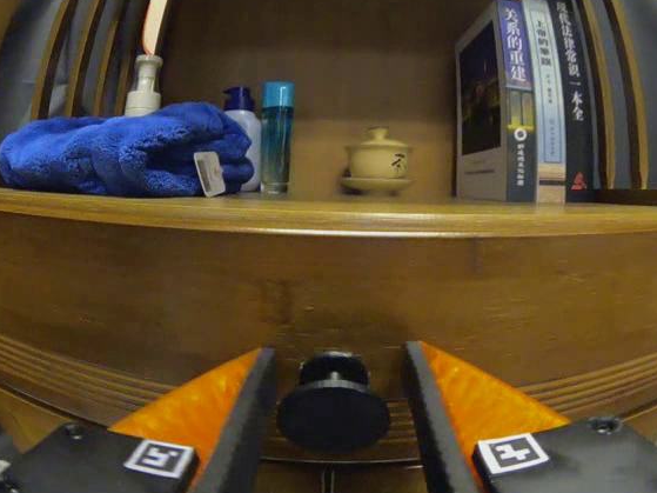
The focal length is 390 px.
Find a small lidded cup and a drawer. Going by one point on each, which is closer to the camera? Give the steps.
Small lidded cup: at (379, 158), depth ≈ 42.9 cm
Drawer: at (334, 300), depth ≈ 14.7 cm
Compare the depths: 14.7 < 42.9
Closer: drawer
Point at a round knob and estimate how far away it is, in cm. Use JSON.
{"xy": [334, 401], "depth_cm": 10.7}
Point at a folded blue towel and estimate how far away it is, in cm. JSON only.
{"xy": [121, 151], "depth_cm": 18.7}
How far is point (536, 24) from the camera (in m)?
0.333
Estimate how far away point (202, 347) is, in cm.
14.4
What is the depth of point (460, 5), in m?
0.519
